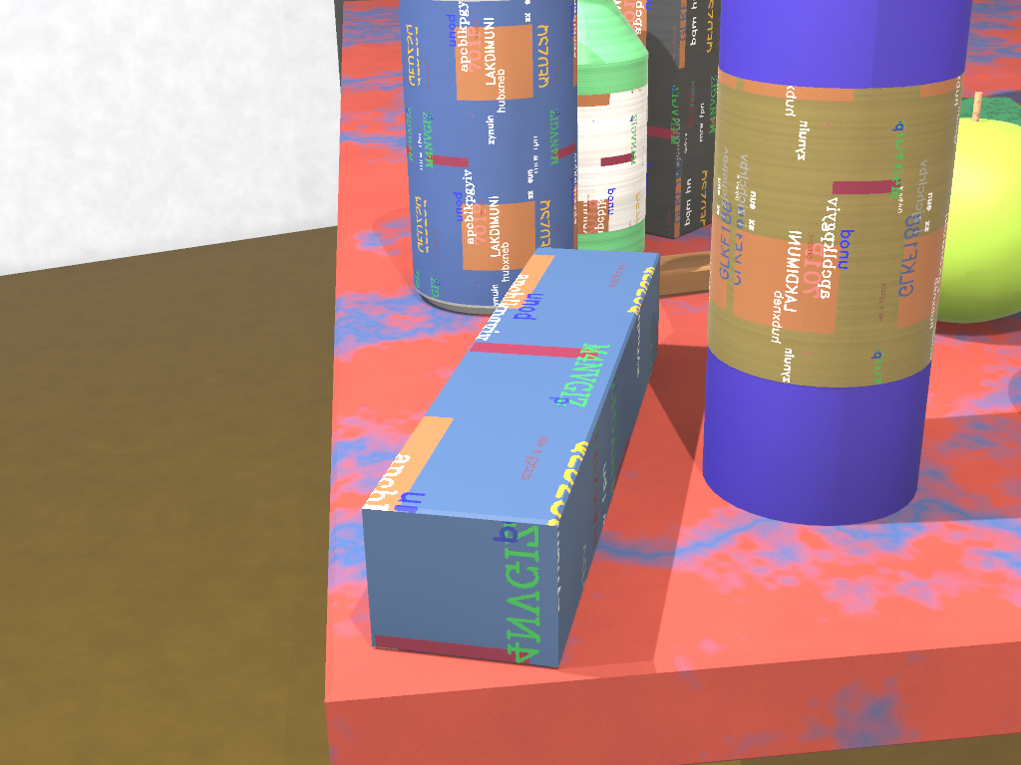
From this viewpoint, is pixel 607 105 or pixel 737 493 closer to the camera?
pixel 737 493

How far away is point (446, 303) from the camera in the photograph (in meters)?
0.50

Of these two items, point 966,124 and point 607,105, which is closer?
point 966,124

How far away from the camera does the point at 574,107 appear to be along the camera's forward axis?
1.605 ft

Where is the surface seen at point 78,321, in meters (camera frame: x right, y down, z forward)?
(-1.081, -0.153, 3.256)

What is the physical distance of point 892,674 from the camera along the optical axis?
29.8 centimetres

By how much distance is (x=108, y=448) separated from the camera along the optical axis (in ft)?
8.44

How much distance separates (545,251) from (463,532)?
0.19m

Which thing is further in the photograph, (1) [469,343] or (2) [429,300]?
(2) [429,300]

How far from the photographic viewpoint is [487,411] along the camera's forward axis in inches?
12.85

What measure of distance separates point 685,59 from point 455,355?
0.19 m

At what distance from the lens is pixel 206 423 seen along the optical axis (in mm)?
2671

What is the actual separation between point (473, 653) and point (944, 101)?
0.17 meters

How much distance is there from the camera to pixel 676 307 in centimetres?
50.4

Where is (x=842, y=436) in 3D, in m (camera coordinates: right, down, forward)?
(0.085, 0.014, 0.335)

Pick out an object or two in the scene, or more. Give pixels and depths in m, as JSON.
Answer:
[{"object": "box", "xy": [515, 465], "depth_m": 0.299}]

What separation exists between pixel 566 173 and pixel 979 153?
146 mm

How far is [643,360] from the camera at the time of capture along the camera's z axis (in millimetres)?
416
